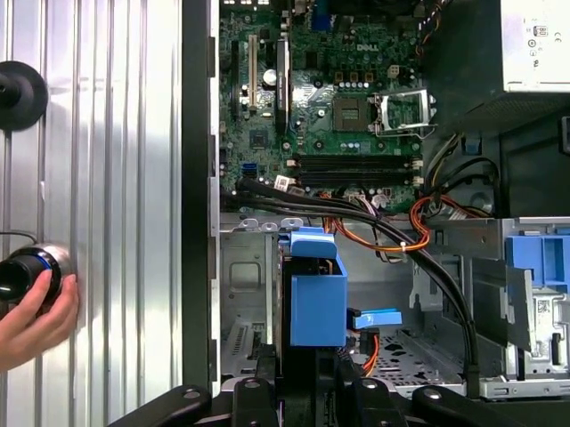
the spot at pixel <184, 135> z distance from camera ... 0.256 m
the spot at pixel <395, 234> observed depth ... 0.350 m
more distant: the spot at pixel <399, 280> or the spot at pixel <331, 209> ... The spot at pixel <399, 280>
